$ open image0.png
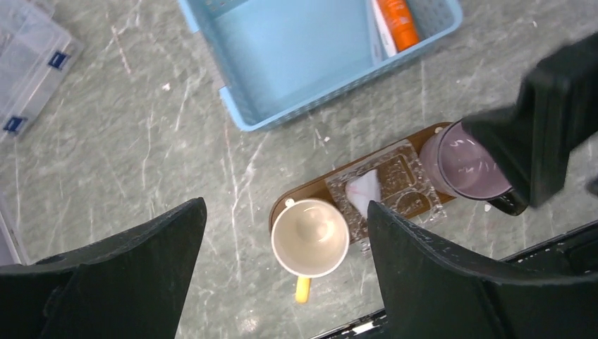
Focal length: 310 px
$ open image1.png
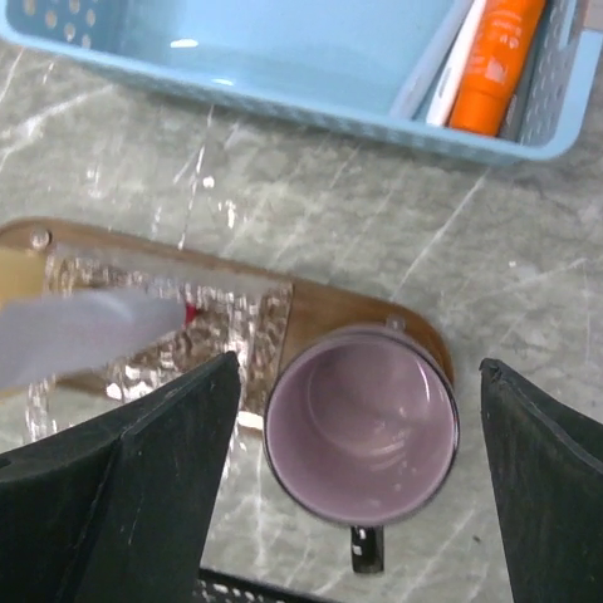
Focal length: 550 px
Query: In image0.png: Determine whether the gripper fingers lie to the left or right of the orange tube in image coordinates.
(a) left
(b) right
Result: a
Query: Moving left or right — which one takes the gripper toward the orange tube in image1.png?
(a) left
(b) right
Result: b
